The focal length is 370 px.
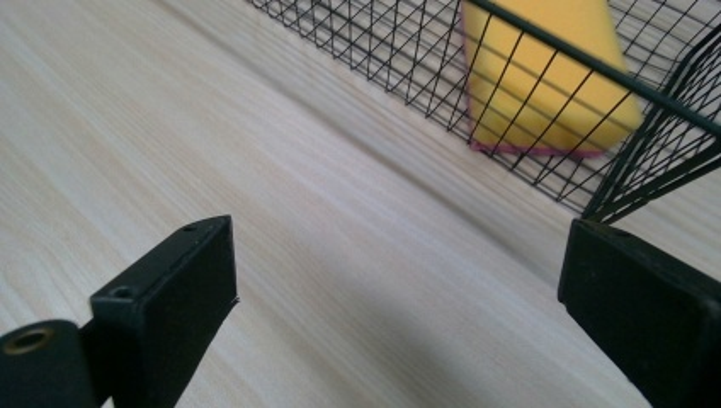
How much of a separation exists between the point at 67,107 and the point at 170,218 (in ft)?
0.311

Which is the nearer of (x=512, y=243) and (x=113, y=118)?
(x=512, y=243)

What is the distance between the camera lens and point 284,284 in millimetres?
166

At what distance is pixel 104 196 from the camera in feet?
0.596

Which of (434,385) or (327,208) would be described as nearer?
(434,385)

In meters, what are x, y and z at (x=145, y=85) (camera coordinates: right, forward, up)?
(-0.121, 0.207, 0.067)

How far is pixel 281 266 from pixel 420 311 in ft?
0.217

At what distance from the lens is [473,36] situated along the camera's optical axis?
18.4 centimetres

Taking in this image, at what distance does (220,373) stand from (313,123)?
12.8 cm

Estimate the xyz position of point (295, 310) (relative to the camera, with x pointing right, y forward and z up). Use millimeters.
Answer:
(-28, 162, -46)

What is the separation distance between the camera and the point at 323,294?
0.165 meters

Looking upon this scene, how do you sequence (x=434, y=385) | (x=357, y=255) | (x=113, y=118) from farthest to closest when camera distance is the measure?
1. (x=113, y=118)
2. (x=357, y=255)
3. (x=434, y=385)

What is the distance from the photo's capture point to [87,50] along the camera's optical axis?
21.7cm

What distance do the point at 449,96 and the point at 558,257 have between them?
10.2 cm

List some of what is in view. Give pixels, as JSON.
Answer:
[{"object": "sponge", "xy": [546, 77]}]

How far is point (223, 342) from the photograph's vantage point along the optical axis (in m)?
0.157

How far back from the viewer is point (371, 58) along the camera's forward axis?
216 mm

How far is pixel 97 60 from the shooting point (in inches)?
8.42
